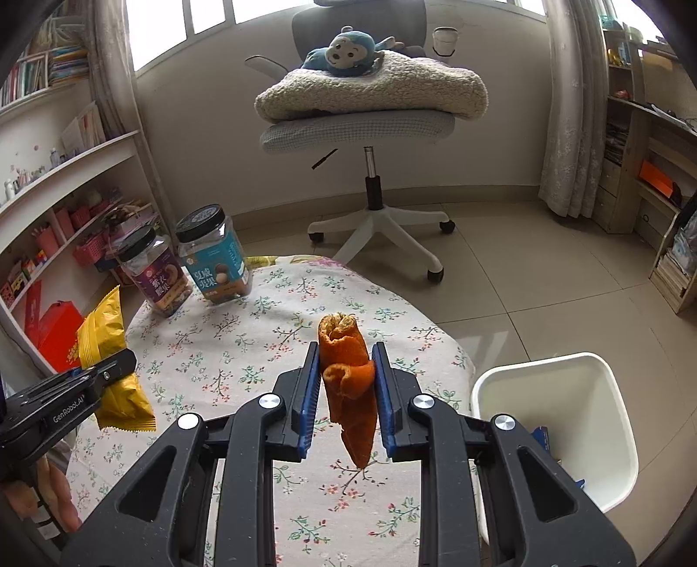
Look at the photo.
closer to camera: the surface at (483, 163) or the floral-clothed table at (244, 366)? Tell me briefly.
=> Closer: the floral-clothed table at (244, 366)
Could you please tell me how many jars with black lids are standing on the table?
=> Two jars
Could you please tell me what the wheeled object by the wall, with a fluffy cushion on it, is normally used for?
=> It is a chair, normally used for sitting on.
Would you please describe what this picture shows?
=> A gripper holds a curled orange item above a table with a floral cloth, with jars, a yellow packet, a white bin, shelves and a chair with a plush toy around it.
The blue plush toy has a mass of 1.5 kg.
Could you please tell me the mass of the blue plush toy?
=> 1.5 kg
Tell me if the surface at (212, 288) is farther away than the curled orange peel at (350, 392).
=> yes
